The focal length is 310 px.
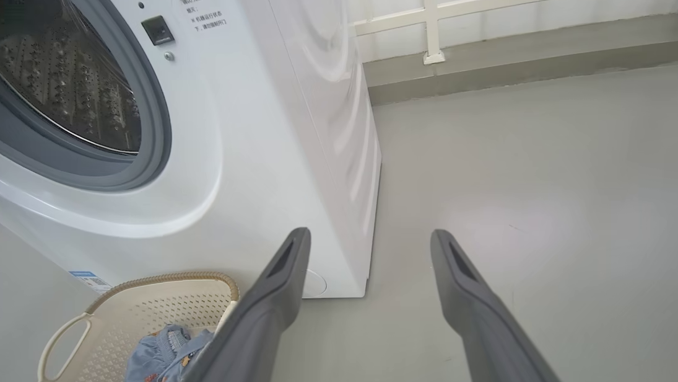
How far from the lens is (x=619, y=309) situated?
392mm

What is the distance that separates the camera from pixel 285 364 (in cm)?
48.6

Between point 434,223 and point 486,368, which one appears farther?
point 434,223

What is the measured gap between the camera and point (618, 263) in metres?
0.438

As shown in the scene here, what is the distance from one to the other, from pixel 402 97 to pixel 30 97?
88.2 centimetres

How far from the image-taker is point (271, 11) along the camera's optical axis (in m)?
0.275

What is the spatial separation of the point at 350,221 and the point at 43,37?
0.586 m

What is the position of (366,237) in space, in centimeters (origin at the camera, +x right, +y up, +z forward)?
(5.0, -8.4, 54.9)

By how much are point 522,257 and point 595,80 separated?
689 millimetres

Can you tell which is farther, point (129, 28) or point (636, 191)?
point (636, 191)

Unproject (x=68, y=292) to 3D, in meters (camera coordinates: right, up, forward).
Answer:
(-0.669, -0.251, 0.784)

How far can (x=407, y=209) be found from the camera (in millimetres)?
657

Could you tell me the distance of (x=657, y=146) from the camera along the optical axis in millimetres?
577

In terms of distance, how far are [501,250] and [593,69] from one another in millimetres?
746

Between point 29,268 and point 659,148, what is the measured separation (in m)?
1.644

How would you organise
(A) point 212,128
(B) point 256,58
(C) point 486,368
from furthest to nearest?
(A) point 212,128 → (B) point 256,58 → (C) point 486,368

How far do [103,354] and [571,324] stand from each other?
716 mm

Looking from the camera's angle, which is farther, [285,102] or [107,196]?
[107,196]

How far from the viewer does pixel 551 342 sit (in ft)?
1.285

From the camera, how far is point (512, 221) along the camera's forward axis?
55.5 cm

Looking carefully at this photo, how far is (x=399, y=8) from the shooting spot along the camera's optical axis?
99.7 cm

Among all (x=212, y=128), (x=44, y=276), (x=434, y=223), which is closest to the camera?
(x=212, y=128)

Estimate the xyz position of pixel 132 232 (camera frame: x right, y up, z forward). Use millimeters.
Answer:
(-313, -64, 484)
